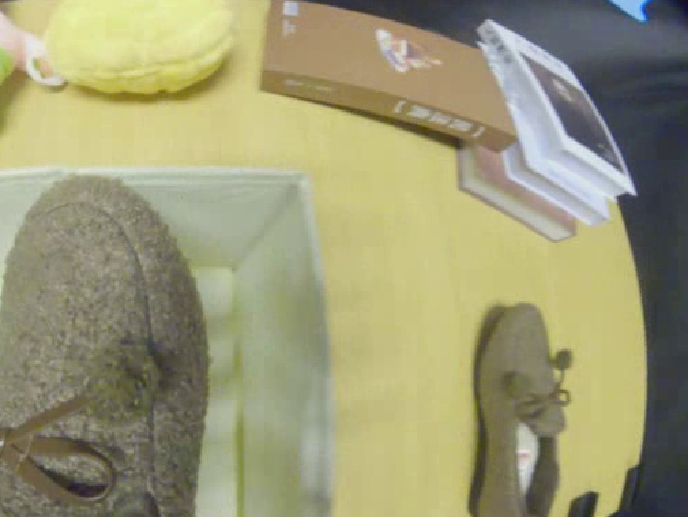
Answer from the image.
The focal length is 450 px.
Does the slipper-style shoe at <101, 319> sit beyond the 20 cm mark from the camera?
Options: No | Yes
No
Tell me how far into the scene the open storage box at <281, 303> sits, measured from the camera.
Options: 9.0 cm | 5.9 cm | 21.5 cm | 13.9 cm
21.5 cm
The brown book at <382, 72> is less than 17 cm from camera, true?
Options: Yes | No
No
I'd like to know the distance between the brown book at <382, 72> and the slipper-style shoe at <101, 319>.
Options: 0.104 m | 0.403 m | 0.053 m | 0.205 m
0.403 m
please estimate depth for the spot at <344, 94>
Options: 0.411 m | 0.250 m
0.411 m
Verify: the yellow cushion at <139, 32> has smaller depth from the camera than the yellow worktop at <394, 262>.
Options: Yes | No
Yes
